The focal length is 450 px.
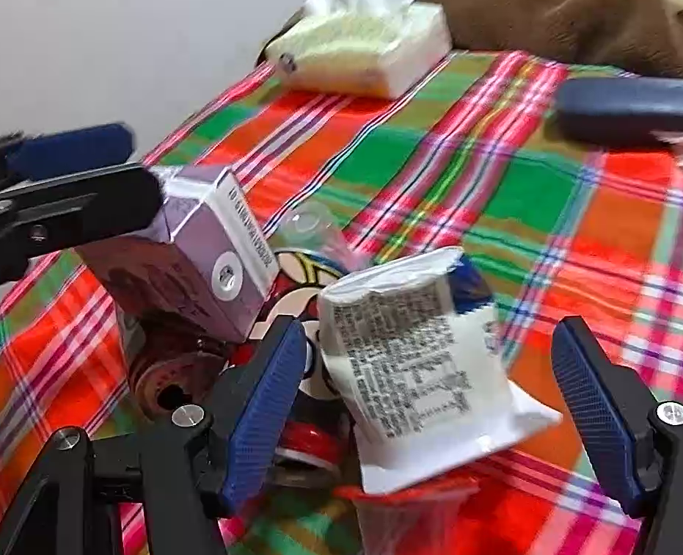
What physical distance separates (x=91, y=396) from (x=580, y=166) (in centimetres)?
31.1

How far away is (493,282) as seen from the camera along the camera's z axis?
0.197m

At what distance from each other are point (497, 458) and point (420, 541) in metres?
0.041

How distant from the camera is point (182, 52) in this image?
103.3 cm

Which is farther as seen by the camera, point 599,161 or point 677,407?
point 599,161

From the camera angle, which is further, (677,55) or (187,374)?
(677,55)

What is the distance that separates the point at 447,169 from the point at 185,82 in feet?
3.462

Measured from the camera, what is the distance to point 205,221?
12.9cm

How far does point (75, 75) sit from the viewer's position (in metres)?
0.863

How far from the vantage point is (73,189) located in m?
0.104

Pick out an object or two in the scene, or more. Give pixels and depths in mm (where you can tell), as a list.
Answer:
- white pouch [427,371]: 124 mm
- clear plastic cup [408,554]

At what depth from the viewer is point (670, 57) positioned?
298 millimetres

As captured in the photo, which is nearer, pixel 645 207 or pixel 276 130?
pixel 645 207

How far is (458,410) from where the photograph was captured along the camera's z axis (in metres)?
0.121

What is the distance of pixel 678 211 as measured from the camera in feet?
0.596

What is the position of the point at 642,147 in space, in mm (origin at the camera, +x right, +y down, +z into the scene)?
(175, -72, 214)

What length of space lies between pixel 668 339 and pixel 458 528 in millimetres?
111

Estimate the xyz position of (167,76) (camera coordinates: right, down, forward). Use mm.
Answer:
(-475, -496, 1037)
